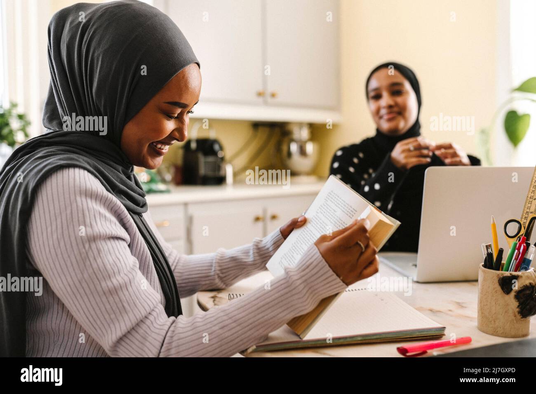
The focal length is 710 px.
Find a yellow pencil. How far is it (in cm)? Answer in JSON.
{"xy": [494, 238], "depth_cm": 107.8}
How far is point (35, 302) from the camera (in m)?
1.03
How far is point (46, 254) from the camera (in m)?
0.97
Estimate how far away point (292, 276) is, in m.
0.99
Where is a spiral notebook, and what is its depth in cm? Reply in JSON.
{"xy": [358, 324], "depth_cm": 105.7}
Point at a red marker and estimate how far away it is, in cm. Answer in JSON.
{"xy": [430, 346], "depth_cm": 98.7}
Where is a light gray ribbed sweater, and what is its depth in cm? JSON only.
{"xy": [129, 283], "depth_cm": 97.1}
